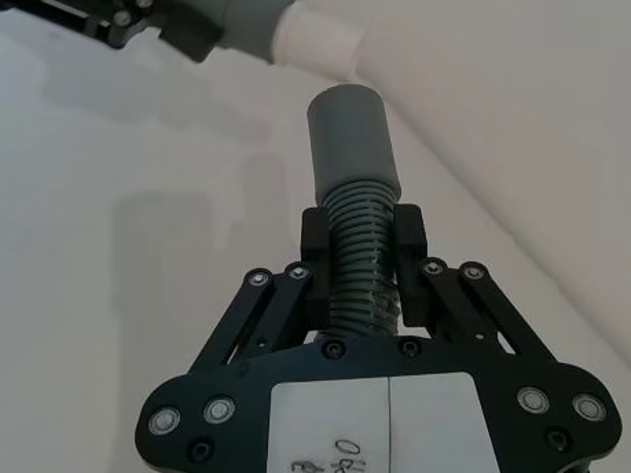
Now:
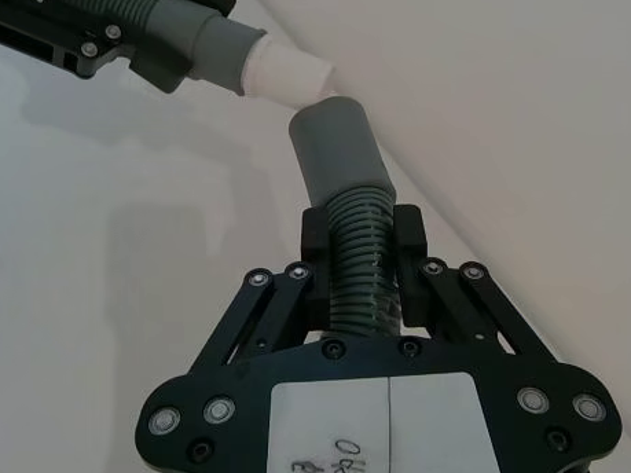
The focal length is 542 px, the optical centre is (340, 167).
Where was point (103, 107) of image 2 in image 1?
[123, 85]
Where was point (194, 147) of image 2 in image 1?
[215, 124]
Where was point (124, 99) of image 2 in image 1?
[143, 77]
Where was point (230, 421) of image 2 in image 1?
on the gripper
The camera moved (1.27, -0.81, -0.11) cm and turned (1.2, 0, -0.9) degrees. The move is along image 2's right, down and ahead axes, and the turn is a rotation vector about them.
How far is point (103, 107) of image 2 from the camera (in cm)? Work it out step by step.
In image 1: (123, 85)
Lens distortion: small
With the camera's turn undone = (123, 85) rotated by (-1.2, 0, 0.9) degrees = (125, 93)
Shift in x = 125 - 103 = 22 px
Pixels from centre = 125 - 340 = -215 px
Depth = (focal length × move right - pixels from centre × move ahead) / shift = (542 × 1.27 - (-215) × (-0.11)) / 22 = (688.34 - 23.65) / 22 = 664.69 / 22 = 30.2 cm
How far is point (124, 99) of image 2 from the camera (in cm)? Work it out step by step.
In image 1: (143, 77)
Lens distortion: small
With the camera's turn undone = (143, 77) rotated by (-1.2, 0, 0.9) degrees = (145, 86)
Shift in x = 145 - 124 = 21 px
Pixels from centre = 145 - 340 = -195 px
Depth = (focal length × move right - pixels from centre × move ahead) / shift = (542 × 1.27 - (-195) × (-0.11)) / 21 = (688.34 - 21.45) / 21 = 666.89 / 21 = 31.8 cm
